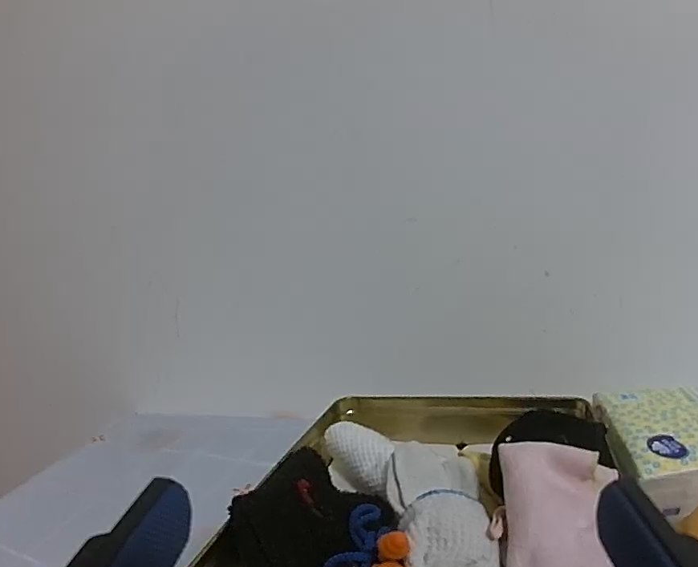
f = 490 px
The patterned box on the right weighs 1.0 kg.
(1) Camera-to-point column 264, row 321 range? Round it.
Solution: 49 cm
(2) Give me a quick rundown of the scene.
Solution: A shiny gold-coloured tray sits on a pale surface against a plain light wall, filled with soft items in black, white and pink. A patterned yellow and green box is at the right edge. Two dark gripper fingertips show at the bottom left and right.
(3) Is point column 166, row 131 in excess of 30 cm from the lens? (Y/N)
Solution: Y
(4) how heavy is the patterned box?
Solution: The patterned box weighs 1.0 kg.
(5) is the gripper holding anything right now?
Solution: No, nothing between the fingers
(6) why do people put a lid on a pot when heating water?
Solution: It traps heat and steam, so the water boils faster.
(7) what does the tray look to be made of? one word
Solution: Metal
